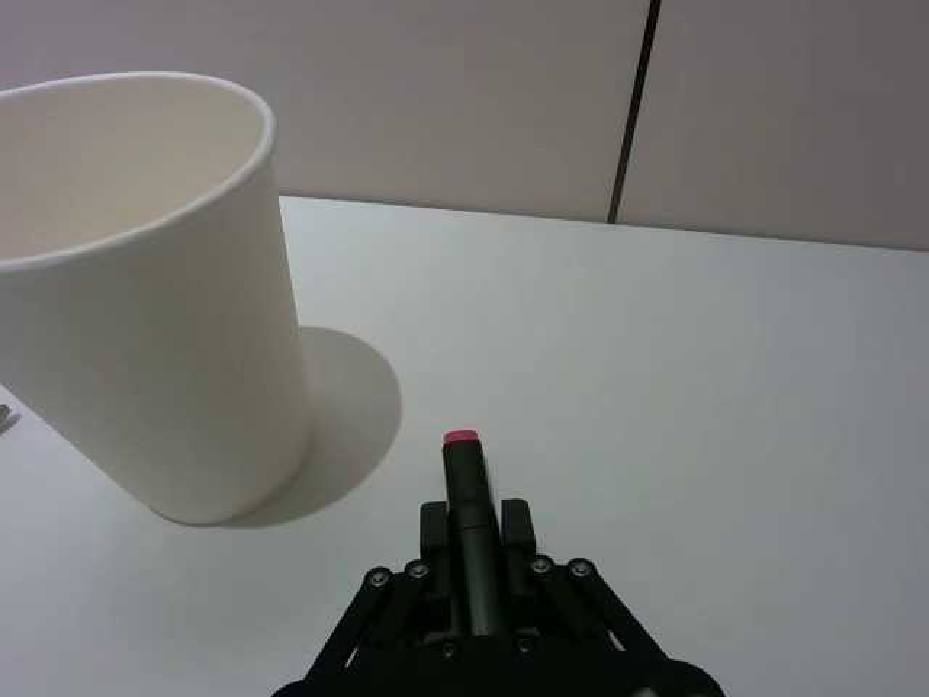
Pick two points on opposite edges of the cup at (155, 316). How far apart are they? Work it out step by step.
True span ≈ 13.7 cm
Edges: (155, 73), (155, 511)
Span in the image = 511 - 73 = 438 px
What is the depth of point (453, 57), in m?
0.27
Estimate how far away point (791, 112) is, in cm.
26.3
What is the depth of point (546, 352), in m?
0.24
